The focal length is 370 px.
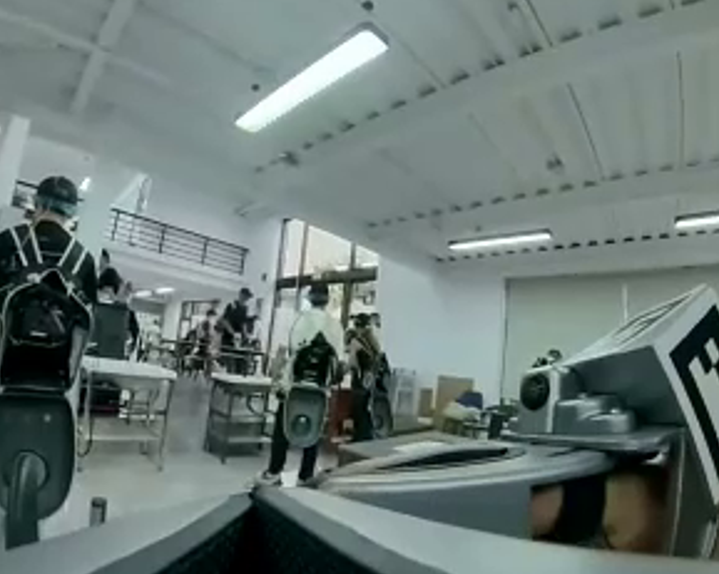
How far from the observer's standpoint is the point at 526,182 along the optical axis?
369.3cm

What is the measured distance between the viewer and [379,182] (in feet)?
12.941

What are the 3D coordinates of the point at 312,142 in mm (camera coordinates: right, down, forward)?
(-381, -1286, 3214)

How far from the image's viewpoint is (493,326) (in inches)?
228.58

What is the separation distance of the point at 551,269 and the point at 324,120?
4.104 meters

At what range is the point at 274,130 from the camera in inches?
118.64

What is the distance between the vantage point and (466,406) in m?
5.812

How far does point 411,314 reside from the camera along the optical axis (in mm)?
6453

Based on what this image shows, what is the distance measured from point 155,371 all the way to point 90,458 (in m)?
0.897

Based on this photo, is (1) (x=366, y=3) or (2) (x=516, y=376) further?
(2) (x=516, y=376)

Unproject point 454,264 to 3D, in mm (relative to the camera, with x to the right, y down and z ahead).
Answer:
(1543, -364, 6244)

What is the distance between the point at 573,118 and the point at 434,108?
1094mm

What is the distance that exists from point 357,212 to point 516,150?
2.134 metres

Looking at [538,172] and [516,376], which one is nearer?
[538,172]

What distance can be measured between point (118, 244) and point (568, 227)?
19.261ft

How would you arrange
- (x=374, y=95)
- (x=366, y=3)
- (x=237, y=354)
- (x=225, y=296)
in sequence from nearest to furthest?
(x=366, y=3), (x=374, y=95), (x=237, y=354), (x=225, y=296)

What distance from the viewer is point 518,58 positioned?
211.9 centimetres

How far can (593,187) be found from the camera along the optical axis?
11.612 ft

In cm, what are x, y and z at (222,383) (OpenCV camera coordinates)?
(-121.9, 89.5, 317.3)

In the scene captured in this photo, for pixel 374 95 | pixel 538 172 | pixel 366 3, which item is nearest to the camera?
pixel 366 3

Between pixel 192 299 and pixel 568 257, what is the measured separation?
5334 millimetres

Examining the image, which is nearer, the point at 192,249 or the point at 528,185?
the point at 528,185

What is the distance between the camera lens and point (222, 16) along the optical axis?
181.3 cm
